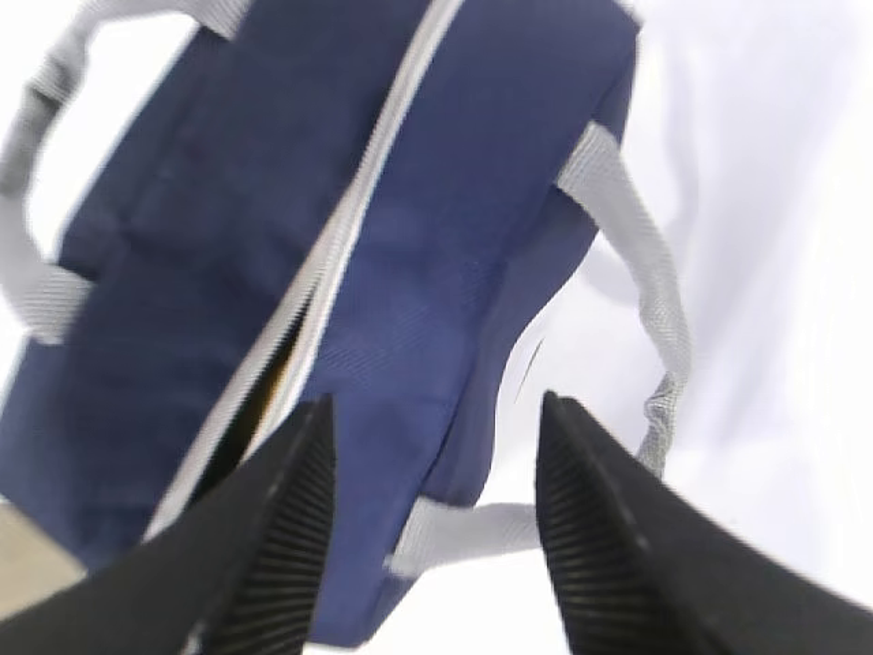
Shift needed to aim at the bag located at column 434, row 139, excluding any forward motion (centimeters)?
0.2 right / 3.8 up
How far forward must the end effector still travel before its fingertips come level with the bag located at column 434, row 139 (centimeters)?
8.6
